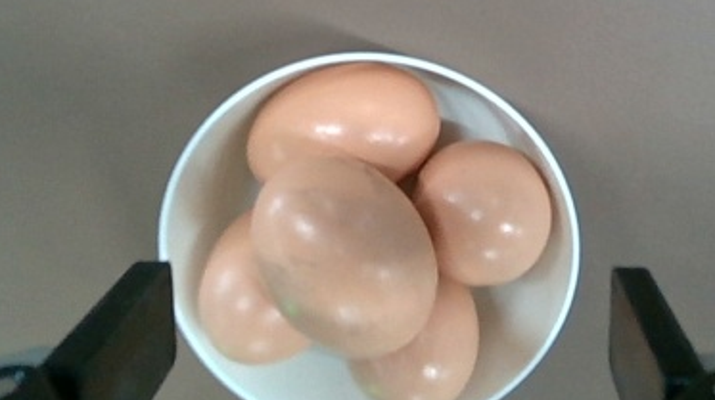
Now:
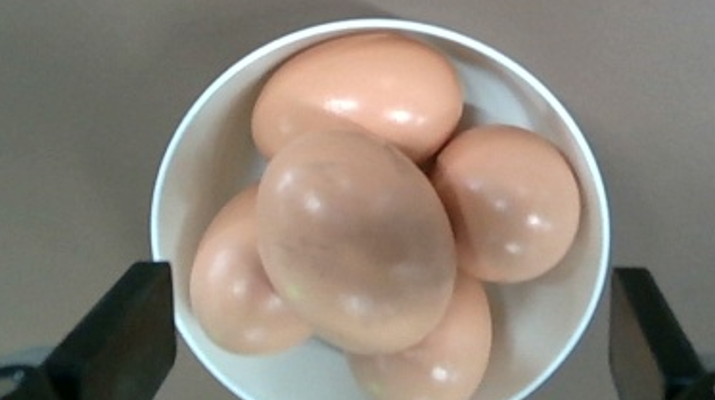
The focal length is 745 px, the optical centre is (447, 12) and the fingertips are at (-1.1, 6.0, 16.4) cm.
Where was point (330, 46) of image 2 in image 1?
[316, 77]
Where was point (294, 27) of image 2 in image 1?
[283, 61]
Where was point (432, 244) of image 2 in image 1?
[412, 255]
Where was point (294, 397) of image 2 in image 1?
[296, 399]
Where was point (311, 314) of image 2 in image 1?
[307, 326]
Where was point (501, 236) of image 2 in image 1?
[477, 244]
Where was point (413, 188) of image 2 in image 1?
[393, 206]
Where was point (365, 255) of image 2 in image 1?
[351, 271]
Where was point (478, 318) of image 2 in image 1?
[464, 319]
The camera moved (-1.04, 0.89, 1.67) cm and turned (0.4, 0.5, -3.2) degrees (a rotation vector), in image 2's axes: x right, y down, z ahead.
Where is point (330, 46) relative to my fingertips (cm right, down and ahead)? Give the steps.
Same point in image 1: (316, 77)
Lens distortion: small
Without the rotation = (316, 77) rotated by (-0.4, -0.5, 3.2) degrees = (306, 75)
Parallax in y = 75 − 46 = 29 px
Pixels from centre = 75 − 12 = 63 px
Depth = (focal length × move down − pixels from centre × move ahead) ÷ parallax = (745 × 0.89 − 63 × 1.67) ÷ 29 = (663.05 − 105.21) ÷ 29 = 557.84 ÷ 29 = 19.2 cm
Right of the camera = (x − centre x) × depth ÷ focal length = (330 − 447) × 19.2 ÷ 745 = -3.0 cm
Down from the camera = (y − centre y) × depth ÷ focal length = (46 − 12) × 19.2 ÷ 745 = 0.9 cm
Offset = (right, down, depth) − fingertips = (-3.0, 0.9, 19.2) − (-1.1, 6.0, 16.4) = (-1.9, -5.1, 2.8) cm
Between the fingers? no
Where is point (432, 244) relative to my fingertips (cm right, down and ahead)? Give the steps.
Same point in image 1: (412, 255)
Lens distortion: small
Without the rotation = (412, 255) rotated by (-0.4, -0.5, 3.2) degrees = (392, 258)
Parallax in x = 392 − 432 = -40 px
Pixels from centre = 392 − 447 = -55 px
Depth = (focal length × move right − pixels from centre × move ahead) ÷ parallax = (745 × (-1.04) − (-55) × 1.67) ÷ (-40) = (-774.8 − (-91.85)) ÷ (-40) = -682.95 ÷ (-40) = 17.1 cm
Right of the camera = (x − centre x) × depth ÷ focal length = (432 − 447) × 17.1 ÷ 745 = -0.3 cm
Down from the camera = (y − centre y) × depth ÷ focal length = (244 − 12) × 17.1 ÷ 745 = 5.3 cm
Offset = (right, down, depth) − fingertips = (-0.3, 5.3, 17.1) − (-1.1, 6.0, 16.4) = (0.8, -0.7, 0.7) cm
Between the fingers? maybe
